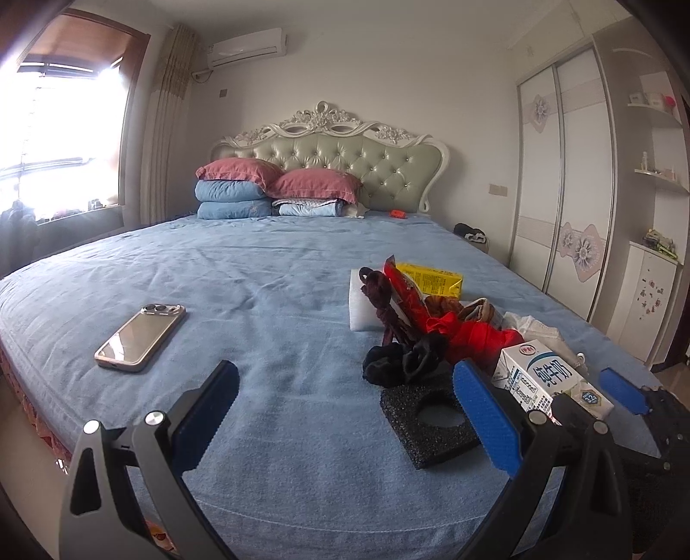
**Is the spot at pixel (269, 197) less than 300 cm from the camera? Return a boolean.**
True

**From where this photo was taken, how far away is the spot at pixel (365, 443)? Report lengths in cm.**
Roughly 15.8 cm.

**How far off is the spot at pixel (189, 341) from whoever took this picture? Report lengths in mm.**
Roughly 264 mm.

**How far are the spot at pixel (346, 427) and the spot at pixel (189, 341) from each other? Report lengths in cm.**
Roughly 20.7 cm.

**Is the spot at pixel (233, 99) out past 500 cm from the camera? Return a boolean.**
False

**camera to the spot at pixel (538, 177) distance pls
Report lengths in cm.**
Roughly 163.2 cm.

